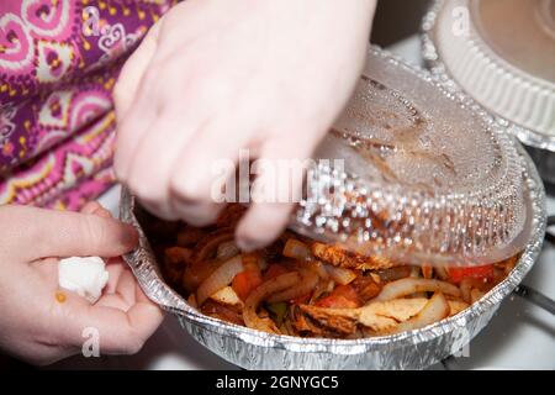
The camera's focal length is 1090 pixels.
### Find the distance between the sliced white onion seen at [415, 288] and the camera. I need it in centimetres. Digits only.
62.7

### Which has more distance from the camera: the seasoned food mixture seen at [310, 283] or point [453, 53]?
point [453, 53]

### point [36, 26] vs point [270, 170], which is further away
point [36, 26]

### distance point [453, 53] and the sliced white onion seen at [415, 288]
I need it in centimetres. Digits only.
19.7

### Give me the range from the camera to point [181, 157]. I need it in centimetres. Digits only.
46.6

